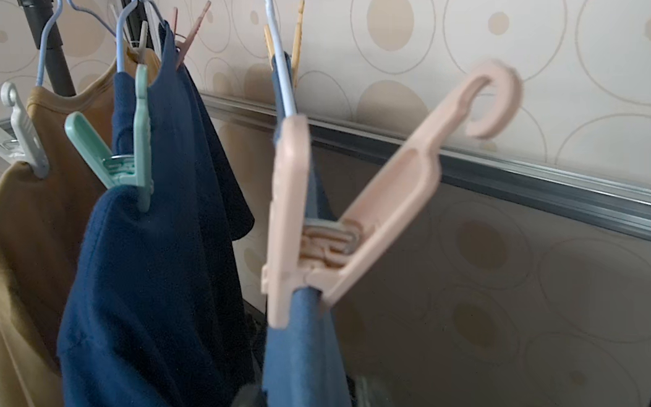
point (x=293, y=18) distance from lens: 505 mm
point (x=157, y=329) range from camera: 205 mm
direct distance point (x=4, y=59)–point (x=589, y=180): 808 mm
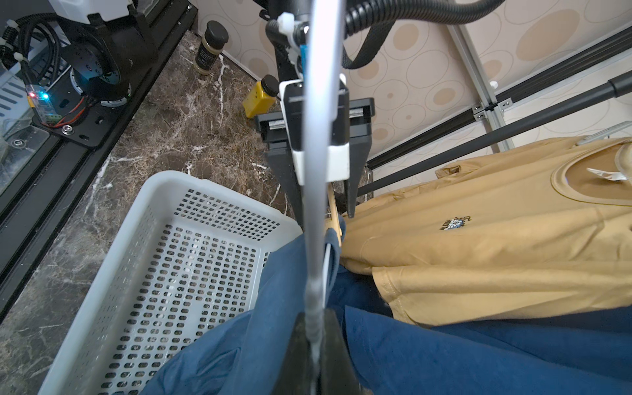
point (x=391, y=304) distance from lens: 279 mm
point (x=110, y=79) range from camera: 300 mm
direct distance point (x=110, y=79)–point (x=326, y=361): 414 mm
